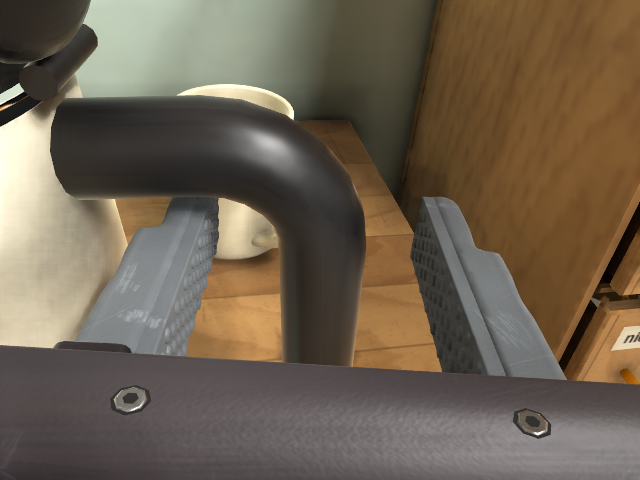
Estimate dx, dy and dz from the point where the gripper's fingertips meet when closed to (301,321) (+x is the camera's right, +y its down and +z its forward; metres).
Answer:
(-0.004, 0.029, -0.008)

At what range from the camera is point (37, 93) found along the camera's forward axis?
0.111 m

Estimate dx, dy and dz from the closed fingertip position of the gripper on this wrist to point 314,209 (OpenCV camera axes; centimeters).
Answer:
(-0.1, -0.1, -3.1)

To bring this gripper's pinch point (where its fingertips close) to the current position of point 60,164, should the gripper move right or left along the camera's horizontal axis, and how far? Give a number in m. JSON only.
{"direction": "left", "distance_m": 0.056}

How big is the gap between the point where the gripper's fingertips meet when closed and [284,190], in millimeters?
36

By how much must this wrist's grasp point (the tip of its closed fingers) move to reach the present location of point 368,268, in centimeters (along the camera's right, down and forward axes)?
(3.4, 2.6, 22.8)

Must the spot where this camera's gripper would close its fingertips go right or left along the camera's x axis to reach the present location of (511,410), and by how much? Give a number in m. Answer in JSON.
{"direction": "right", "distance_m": 0.026}

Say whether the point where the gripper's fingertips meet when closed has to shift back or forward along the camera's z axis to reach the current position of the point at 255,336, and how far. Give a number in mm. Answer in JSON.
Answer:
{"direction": "forward", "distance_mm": 167}

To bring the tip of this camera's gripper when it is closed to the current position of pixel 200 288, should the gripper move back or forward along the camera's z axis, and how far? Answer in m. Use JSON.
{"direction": "back", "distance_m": 0.029}

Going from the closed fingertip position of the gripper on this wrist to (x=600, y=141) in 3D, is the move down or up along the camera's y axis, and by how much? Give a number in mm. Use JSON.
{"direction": "up", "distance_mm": 52}

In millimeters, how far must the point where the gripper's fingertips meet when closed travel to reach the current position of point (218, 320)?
193

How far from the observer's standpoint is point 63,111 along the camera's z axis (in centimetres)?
12.4

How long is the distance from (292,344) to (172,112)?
0.075 m

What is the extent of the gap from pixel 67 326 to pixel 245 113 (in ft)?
0.217

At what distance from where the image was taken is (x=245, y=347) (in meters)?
0.323

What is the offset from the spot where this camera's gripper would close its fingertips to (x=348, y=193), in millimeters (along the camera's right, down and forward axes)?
(8, -5, -26)

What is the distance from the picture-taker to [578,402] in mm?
76

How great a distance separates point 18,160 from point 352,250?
7.7 cm

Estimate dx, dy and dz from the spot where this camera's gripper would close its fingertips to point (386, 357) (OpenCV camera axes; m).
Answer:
(0.039, 0.074, 0.163)

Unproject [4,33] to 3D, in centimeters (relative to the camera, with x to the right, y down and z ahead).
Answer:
(-5.1, -3.3, 9.1)
